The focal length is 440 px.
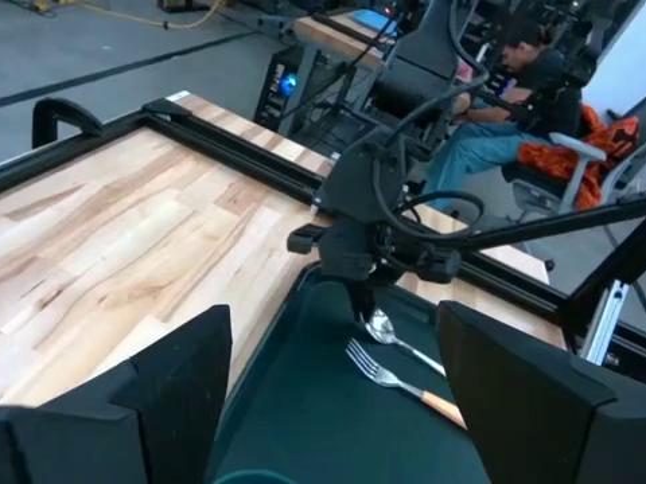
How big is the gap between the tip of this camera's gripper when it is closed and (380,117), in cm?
32.8

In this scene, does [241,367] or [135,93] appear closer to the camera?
[241,367]

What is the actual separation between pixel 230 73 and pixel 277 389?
361.5cm

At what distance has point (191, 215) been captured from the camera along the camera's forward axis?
563mm

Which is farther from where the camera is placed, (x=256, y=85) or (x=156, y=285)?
(x=256, y=85)

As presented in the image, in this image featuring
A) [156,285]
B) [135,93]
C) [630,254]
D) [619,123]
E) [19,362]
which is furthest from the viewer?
[135,93]

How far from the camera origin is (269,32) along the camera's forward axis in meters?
4.789

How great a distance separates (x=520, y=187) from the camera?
2504 mm

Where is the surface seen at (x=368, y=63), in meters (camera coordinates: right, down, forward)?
(0.183, -0.734, 1.815)

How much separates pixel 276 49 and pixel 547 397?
16.462 ft

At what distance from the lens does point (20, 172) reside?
0.490m

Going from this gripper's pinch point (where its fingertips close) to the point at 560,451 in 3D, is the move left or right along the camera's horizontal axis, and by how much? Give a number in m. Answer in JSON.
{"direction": "right", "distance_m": 0.032}

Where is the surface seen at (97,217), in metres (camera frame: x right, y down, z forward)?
(-0.266, -0.029, 0.496)

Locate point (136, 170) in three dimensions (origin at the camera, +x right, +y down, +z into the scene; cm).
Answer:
(-26.2, -10.1, 59.5)

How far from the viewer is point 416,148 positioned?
1.310 feet

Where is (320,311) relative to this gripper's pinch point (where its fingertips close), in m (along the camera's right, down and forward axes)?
(-0.006, 0.061, 0.401)

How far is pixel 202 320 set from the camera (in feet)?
0.303

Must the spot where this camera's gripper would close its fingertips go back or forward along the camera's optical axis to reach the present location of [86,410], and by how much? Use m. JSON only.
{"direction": "back", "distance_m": 0.054}

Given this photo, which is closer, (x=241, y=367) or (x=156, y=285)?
(x=241, y=367)

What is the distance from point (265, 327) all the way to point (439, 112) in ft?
0.900

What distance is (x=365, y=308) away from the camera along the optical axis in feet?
1.679

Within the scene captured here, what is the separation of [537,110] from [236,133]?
2128mm

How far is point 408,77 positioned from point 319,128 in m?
2.525

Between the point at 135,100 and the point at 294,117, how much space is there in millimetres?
1091

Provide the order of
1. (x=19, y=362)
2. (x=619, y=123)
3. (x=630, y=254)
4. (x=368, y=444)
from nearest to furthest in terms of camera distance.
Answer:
(x=19, y=362) < (x=368, y=444) < (x=630, y=254) < (x=619, y=123)

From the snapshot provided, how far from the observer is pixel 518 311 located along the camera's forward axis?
26.58 inches

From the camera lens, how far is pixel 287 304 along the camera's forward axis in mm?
473
